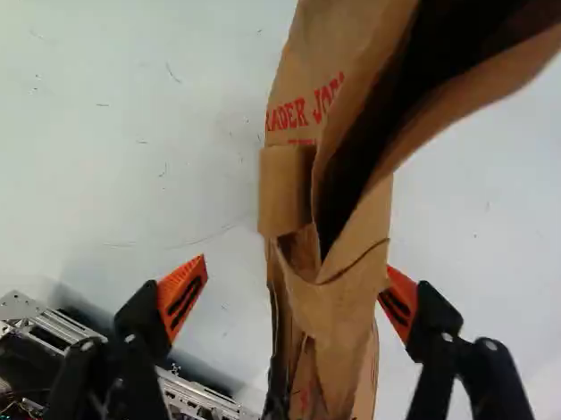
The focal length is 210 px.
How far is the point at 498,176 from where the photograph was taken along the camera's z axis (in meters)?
0.35

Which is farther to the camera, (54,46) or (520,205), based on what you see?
(520,205)

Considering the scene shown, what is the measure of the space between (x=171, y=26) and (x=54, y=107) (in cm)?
21.6

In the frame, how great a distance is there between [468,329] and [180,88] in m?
0.74

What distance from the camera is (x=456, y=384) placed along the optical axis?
20.42 inches

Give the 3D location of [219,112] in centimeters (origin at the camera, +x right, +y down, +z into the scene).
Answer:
(-9.1, -14.4, 32.6)

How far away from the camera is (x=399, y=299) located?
0.424 feet

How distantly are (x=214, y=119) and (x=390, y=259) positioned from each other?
394 mm

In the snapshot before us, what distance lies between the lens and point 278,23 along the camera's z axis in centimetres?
29.2

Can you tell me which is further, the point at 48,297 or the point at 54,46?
the point at 48,297

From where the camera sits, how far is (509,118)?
0.32 m

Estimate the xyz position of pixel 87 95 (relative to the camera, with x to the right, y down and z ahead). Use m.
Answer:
(-0.280, -0.166, 0.319)

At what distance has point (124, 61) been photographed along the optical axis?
306mm

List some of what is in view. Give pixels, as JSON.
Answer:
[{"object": "upright bag", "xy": [336, 307]}]

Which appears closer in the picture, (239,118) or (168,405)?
(239,118)

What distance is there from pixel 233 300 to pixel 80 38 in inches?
18.79

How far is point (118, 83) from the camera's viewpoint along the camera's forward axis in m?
0.31

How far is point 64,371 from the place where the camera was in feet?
0.30
